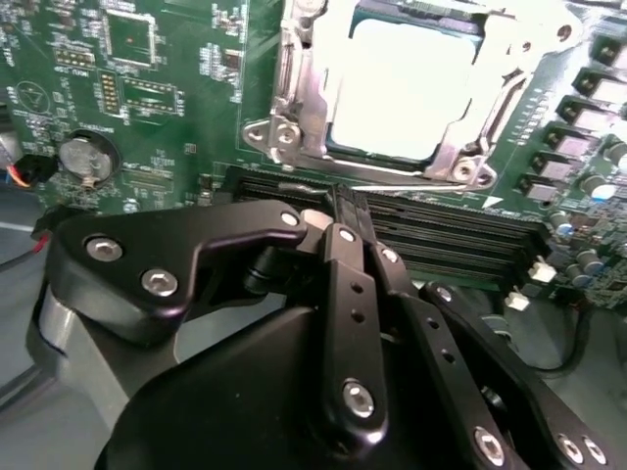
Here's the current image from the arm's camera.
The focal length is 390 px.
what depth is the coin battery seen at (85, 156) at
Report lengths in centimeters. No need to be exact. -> The depth is 15 cm.
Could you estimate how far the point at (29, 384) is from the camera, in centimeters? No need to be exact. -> Roughly 13 cm from the viewpoint.
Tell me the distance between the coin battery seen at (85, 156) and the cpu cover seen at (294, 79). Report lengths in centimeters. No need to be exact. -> About 9 cm apart.
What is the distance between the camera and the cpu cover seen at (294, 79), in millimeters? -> It's about 131 mm away.
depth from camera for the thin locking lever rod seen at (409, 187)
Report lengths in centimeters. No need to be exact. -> About 16 cm.
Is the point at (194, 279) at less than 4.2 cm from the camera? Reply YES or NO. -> NO
